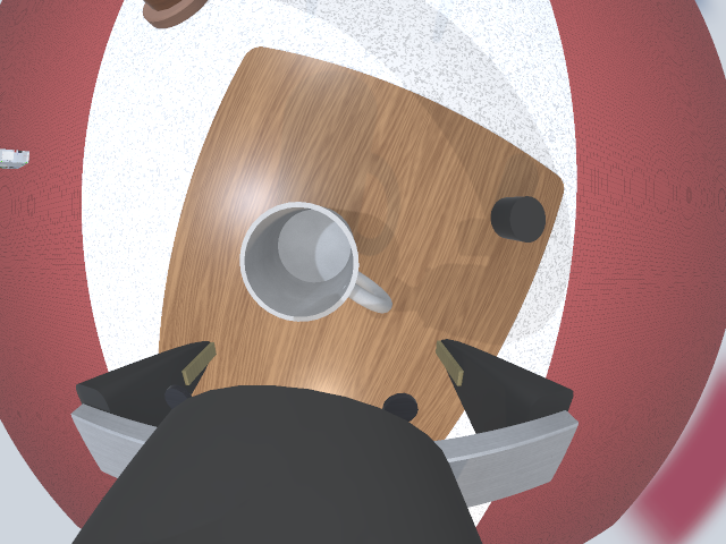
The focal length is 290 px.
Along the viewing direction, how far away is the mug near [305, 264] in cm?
24.7 centimetres
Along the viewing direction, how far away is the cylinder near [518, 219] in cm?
21.7 centimetres
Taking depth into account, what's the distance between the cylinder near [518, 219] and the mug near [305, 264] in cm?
19.0 centimetres
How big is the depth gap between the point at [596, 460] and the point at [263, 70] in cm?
110.6 centimetres
